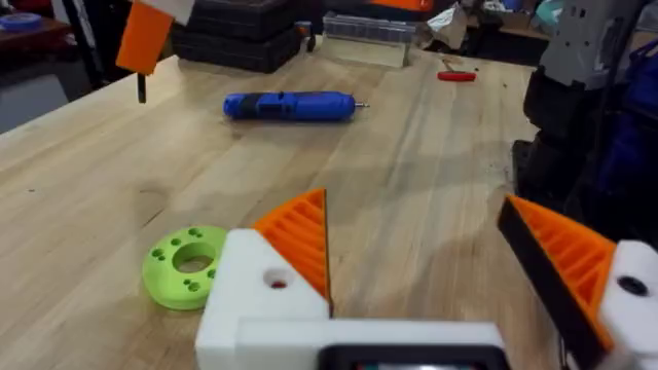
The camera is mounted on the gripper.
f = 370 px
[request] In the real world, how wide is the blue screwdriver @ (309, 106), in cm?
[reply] 4.1 cm
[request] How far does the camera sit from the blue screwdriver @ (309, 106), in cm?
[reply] 57.9 cm
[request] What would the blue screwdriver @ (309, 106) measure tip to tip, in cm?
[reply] 24.5 cm
